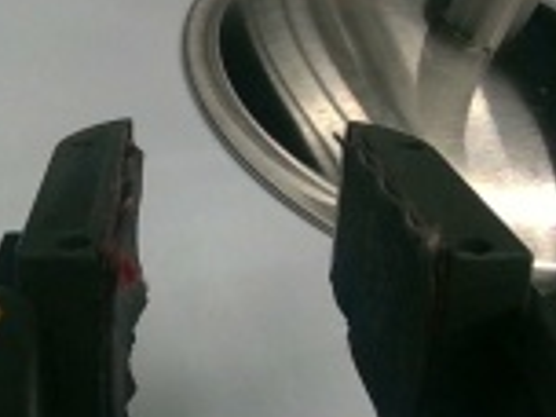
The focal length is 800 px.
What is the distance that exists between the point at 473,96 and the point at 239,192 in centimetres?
7.6

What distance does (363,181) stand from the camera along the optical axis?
0.095 metres

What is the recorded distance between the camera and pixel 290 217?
17.7cm

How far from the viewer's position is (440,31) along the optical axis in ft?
0.730

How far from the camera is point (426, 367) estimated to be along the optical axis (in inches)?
3.14

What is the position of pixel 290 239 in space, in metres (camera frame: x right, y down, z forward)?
(0.002, 0.007, 0.173)

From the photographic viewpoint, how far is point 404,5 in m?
0.244

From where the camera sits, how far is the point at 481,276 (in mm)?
77

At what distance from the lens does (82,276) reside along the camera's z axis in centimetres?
7.4

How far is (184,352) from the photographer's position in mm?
146

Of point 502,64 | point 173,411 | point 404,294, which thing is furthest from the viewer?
point 502,64

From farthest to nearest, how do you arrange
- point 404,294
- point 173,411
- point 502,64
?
point 502,64 → point 173,411 → point 404,294

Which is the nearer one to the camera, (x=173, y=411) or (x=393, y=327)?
(x=393, y=327)

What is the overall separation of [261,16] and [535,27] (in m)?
0.085

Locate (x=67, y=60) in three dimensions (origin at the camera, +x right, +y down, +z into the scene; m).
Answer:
(-0.054, -0.038, 0.196)

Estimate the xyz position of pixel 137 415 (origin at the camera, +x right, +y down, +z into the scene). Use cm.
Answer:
(-2.4, 3.5, 13.5)

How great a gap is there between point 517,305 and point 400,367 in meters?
0.014

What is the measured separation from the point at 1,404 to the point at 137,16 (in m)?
0.172

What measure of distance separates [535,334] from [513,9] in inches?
5.96

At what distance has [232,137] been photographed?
7.36 inches

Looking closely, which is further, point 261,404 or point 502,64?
point 502,64

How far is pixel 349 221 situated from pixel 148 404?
58 millimetres
